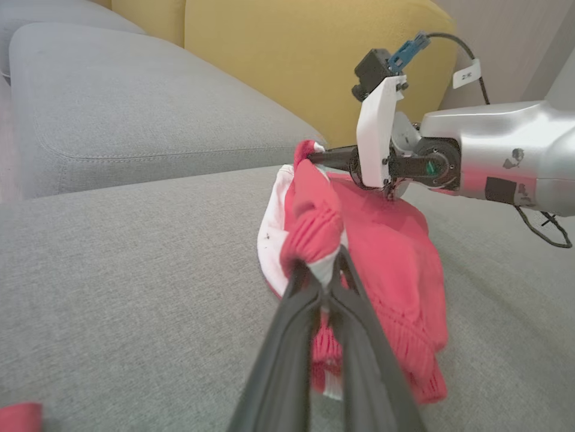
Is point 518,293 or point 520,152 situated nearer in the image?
point 520,152

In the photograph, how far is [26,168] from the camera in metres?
0.467

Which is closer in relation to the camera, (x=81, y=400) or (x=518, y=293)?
(x=81, y=400)

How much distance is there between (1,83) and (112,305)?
1.839 meters

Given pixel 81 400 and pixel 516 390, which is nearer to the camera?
pixel 81 400

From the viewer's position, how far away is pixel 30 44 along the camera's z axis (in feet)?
2.705

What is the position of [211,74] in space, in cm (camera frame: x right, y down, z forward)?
(-21.8, -41.2, 89.7)

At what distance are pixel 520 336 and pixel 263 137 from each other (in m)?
0.522

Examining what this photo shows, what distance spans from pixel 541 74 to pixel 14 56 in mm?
1372

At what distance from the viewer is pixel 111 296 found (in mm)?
193

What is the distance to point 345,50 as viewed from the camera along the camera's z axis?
0.695 m

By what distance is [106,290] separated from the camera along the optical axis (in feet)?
0.643

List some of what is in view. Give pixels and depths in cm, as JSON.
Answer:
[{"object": "mustard-yellow back cushion", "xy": [299, 54], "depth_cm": 81.5}]

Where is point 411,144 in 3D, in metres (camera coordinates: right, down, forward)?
(0.111, -0.064, 0.254)

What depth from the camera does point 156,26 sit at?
150.8cm

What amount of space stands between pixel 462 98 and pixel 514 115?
0.724 meters

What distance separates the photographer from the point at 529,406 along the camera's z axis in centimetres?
17.8

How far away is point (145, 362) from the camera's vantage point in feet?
0.529
